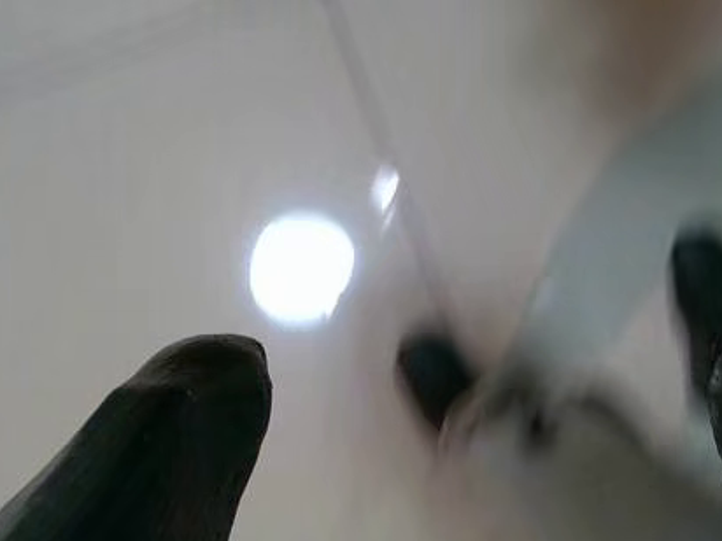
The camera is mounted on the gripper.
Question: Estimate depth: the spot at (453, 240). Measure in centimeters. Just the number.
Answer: 66.3

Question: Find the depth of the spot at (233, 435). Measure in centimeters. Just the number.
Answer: 8.6

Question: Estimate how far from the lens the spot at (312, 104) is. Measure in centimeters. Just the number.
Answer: 66.4

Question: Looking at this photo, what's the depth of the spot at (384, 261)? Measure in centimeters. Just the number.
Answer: 66.1

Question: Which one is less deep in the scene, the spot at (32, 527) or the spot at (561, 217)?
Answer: spot at (32, 527)

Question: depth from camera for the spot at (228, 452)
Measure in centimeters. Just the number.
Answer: 8.5

